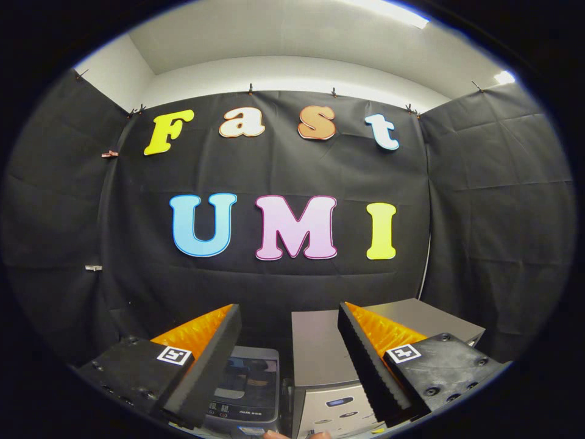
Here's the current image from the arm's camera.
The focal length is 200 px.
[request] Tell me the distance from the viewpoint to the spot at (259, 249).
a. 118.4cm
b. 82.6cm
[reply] b.
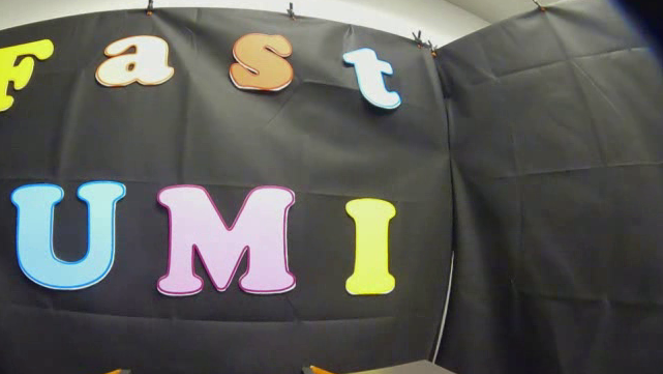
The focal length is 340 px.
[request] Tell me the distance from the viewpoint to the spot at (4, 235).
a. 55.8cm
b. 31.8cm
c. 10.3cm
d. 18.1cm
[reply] a.
